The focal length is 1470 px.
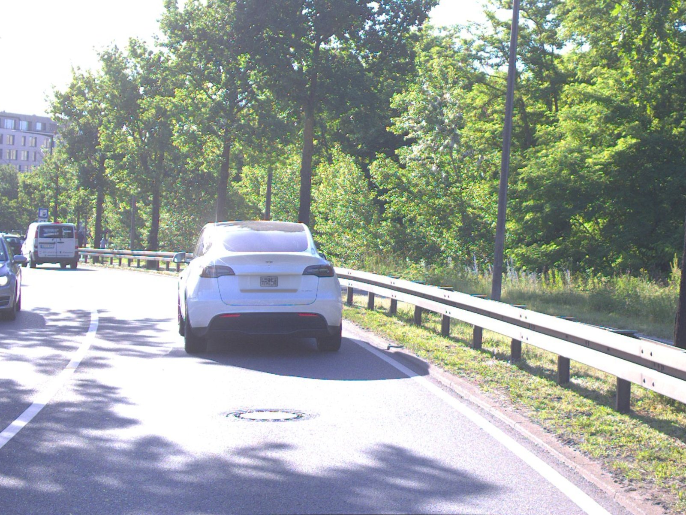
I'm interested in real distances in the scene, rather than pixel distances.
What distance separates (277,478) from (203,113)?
39924 mm

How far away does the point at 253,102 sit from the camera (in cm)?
4541

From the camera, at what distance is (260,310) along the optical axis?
16.8m

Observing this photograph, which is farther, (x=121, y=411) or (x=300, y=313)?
(x=300, y=313)

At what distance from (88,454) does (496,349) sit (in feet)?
27.6

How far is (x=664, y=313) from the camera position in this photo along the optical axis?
25668 millimetres

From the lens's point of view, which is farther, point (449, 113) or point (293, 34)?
point (449, 113)

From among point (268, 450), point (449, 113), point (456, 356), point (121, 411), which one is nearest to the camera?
point (268, 450)

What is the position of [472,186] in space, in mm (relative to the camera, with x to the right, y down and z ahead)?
(4401, -2372, 49697)

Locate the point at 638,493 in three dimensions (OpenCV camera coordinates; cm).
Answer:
(167, 132, 828)

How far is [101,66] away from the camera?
70.3 meters

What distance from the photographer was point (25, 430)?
11244mm

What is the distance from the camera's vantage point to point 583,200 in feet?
136

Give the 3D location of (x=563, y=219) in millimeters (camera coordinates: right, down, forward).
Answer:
(6411, -1090, 42620)

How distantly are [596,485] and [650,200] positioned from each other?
3321 centimetres

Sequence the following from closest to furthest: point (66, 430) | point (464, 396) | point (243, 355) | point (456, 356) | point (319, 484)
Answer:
point (319, 484) < point (66, 430) < point (464, 396) < point (456, 356) < point (243, 355)

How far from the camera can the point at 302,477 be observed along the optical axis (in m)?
9.13

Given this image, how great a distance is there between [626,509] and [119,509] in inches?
111

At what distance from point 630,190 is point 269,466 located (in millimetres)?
32857

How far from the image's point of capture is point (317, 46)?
115ft

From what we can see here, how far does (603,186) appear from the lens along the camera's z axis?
1601 inches

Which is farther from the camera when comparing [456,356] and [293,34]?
[293,34]

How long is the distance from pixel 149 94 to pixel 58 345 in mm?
38810
